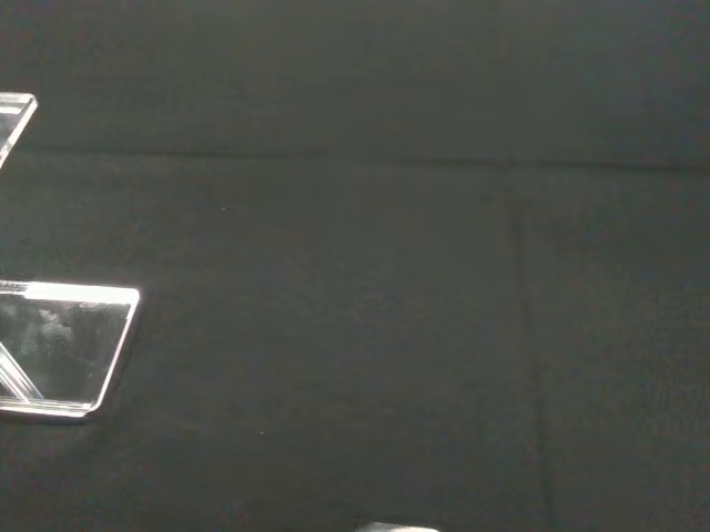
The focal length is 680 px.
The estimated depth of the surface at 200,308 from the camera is 48.6cm.
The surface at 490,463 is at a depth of 41.3cm.
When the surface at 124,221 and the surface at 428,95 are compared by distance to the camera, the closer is the surface at 124,221.
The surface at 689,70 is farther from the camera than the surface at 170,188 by 10.4cm.
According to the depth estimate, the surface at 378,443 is 42.1cm from the camera.
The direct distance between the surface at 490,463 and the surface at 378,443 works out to 6.9cm.
